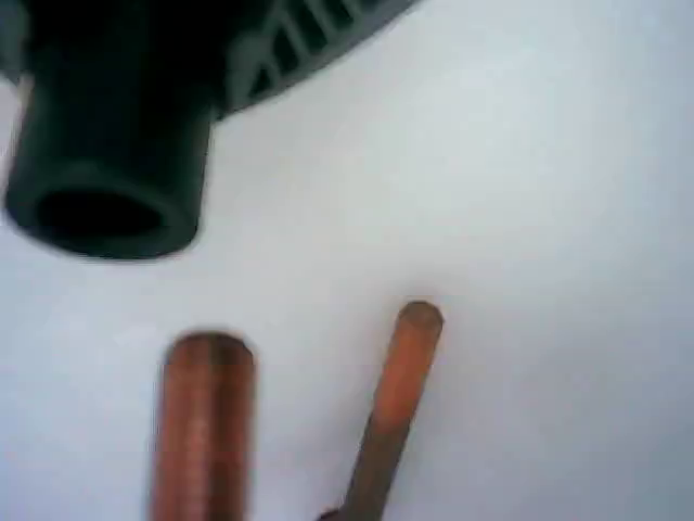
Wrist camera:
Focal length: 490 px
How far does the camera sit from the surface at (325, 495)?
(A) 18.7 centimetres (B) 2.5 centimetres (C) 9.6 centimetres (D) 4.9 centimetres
(A)
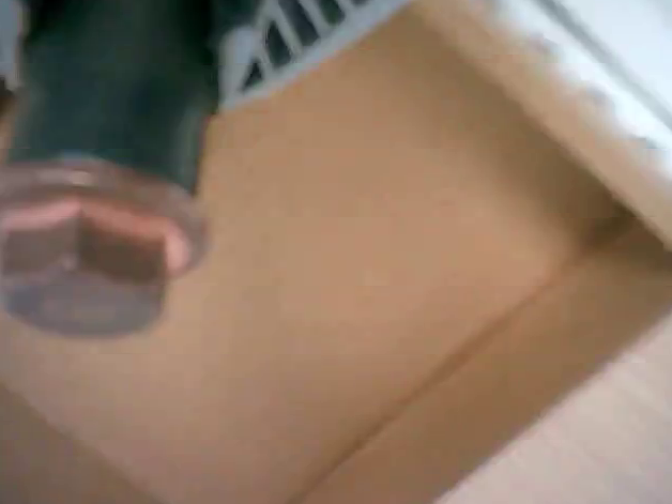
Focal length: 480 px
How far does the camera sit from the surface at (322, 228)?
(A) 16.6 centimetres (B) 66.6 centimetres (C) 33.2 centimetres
(A)
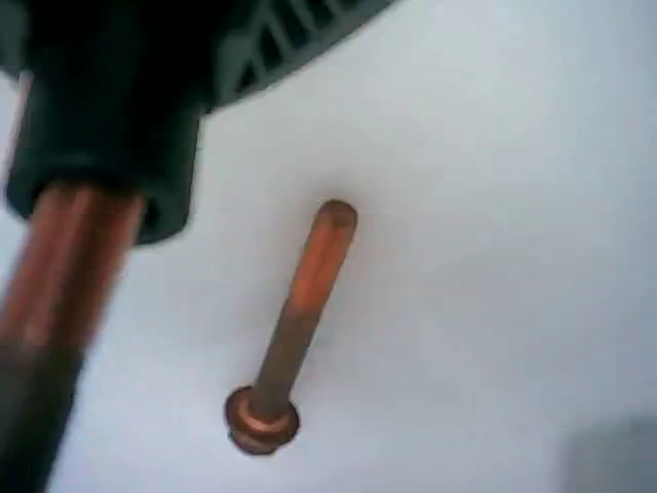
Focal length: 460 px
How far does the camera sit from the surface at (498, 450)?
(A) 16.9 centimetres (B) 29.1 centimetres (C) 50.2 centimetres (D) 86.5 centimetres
(B)
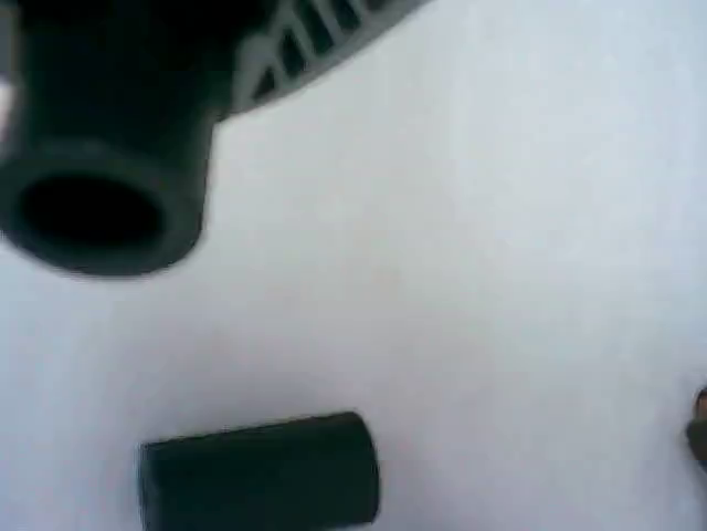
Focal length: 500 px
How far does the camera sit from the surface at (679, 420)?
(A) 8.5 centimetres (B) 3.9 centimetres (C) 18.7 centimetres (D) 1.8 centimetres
(C)
